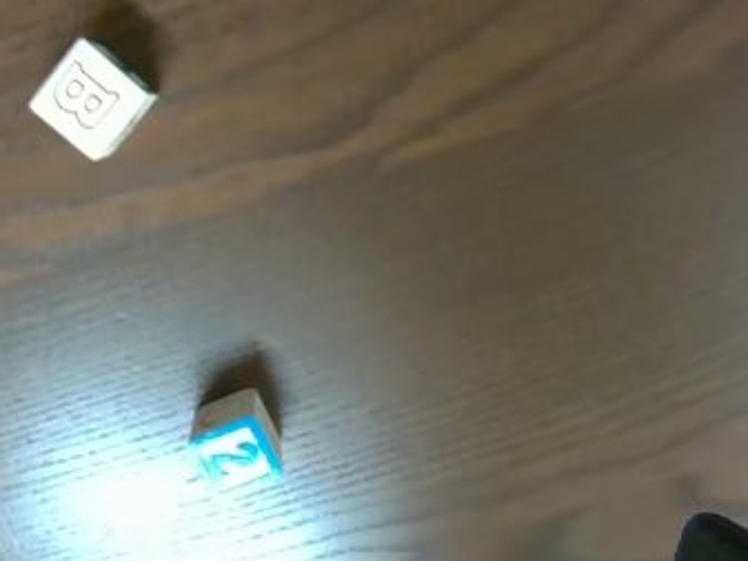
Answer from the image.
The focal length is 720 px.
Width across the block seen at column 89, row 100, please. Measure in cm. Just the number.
3.2
